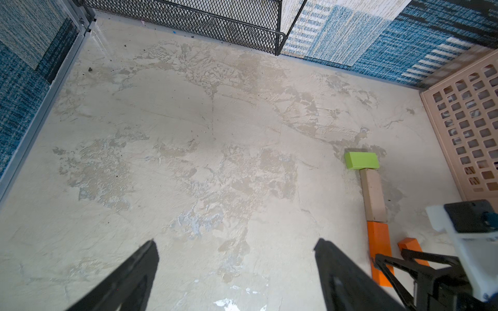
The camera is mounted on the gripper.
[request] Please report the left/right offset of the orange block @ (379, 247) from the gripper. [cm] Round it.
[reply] right by 23 cm
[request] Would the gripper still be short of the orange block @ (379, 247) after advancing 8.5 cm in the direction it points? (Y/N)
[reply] Y
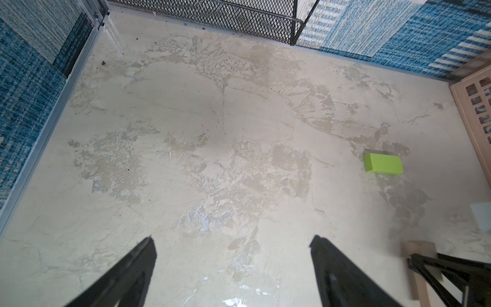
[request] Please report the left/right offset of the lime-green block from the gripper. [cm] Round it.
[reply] right by 25 cm
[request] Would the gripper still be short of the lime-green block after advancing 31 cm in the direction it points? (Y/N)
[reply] N
